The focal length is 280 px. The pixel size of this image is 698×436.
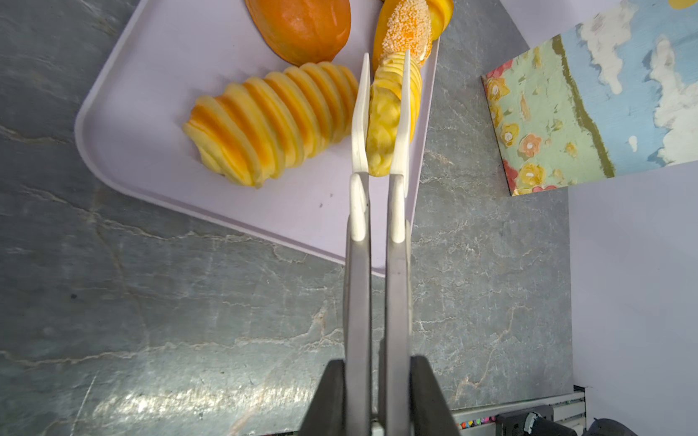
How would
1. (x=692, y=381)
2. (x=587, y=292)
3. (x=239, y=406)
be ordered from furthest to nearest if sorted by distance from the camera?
(x=587, y=292) > (x=692, y=381) > (x=239, y=406)

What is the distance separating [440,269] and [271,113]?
26.5 cm

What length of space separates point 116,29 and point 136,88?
36 mm

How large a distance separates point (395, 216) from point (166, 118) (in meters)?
0.182

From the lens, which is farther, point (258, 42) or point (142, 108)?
point (258, 42)

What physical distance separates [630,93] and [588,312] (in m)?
0.534

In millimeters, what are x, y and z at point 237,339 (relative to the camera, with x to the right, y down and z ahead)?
(-80, 83, 214)

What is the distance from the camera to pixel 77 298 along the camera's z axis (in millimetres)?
170

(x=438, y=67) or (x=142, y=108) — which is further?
(x=438, y=67)

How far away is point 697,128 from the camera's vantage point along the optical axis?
295 millimetres

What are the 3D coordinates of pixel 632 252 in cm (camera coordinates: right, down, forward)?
(66.2, 7.5, 60.8)

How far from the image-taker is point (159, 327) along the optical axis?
0.190 metres

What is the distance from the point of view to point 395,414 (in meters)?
0.078

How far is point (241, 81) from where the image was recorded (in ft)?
0.762

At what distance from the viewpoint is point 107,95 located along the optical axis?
18.4cm

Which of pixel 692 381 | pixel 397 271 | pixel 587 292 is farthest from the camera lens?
pixel 587 292

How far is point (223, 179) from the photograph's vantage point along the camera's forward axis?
0.716 feet

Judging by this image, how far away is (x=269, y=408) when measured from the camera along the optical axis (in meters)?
0.222

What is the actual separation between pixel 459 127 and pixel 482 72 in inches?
5.54

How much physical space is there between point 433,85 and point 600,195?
2.007ft

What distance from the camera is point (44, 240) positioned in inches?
6.51

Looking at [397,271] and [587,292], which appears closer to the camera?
[397,271]

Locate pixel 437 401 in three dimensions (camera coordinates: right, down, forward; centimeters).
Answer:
(2.3, 4.4, 7.2)
